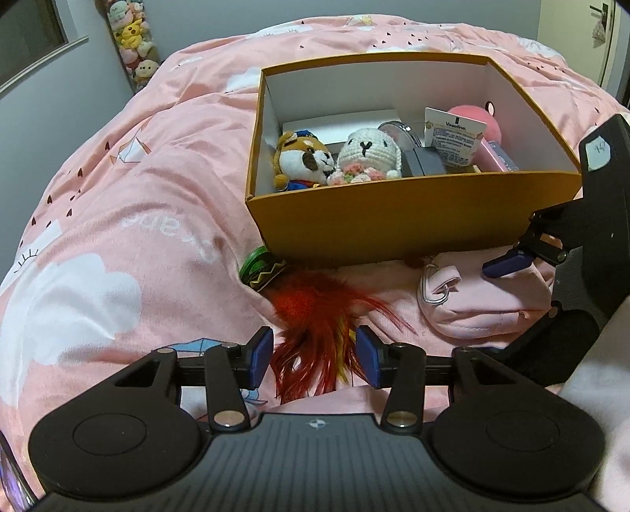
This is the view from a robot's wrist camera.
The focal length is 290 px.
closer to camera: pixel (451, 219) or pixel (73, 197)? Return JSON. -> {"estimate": "pixel (451, 219)"}
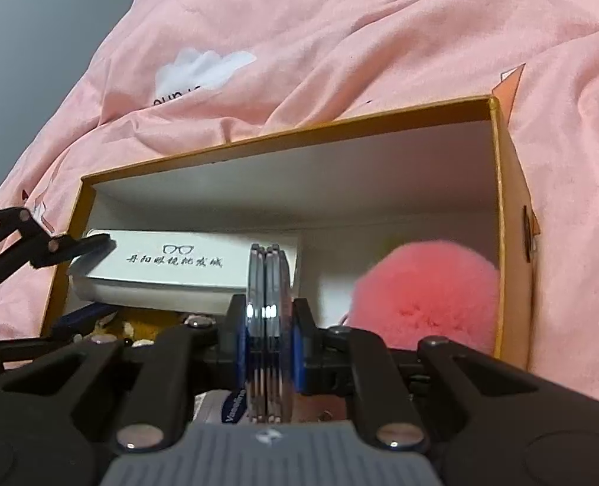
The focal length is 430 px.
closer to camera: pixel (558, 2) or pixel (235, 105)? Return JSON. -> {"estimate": "pixel (558, 2)"}
